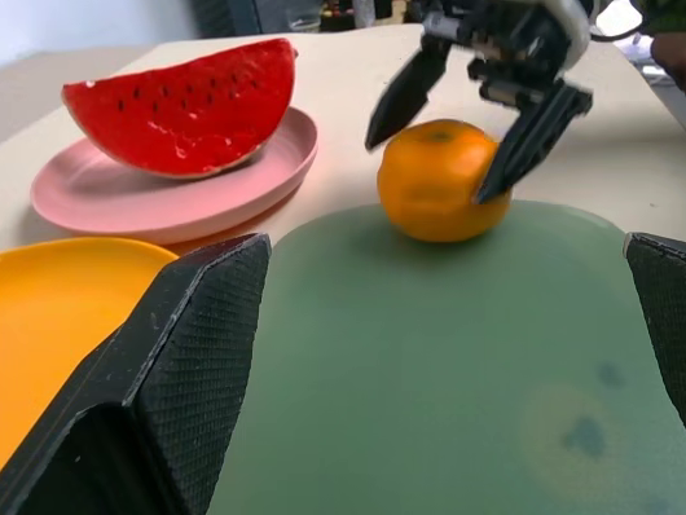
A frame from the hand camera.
<question>Depth-wise, the green board or the red watermelon-like wedge: which comes first? Return JSON.</question>
<answer>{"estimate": "green board"}</answer>
<question>Looking at the picture, what's the actual width of the red watermelon-like wedge in cm? Round it. Return JSON.</question>
<answer>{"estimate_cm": 8}</answer>
<question>I need the length of the red watermelon-like wedge. Measure in cm. Round it. Return JSON.</question>
<answer>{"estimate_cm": 14}</answer>
<question>How wide must the gripper open to fit around the orange near (x=436, y=162) in cm? Round it. Return JSON.</question>
<answer>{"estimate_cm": 6}</answer>
<question>what is distance of the orange near (x=436, y=162) to the camera
Measure in cm. Round it. Return JSON.</question>
<answer>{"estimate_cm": 25}</answer>
